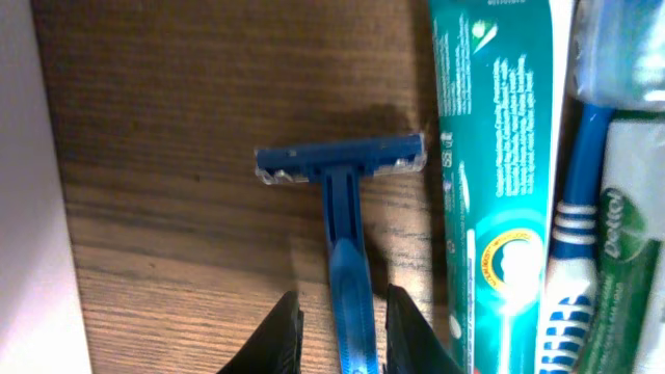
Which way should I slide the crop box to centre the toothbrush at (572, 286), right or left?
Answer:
right
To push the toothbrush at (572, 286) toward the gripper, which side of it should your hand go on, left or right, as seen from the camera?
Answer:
right
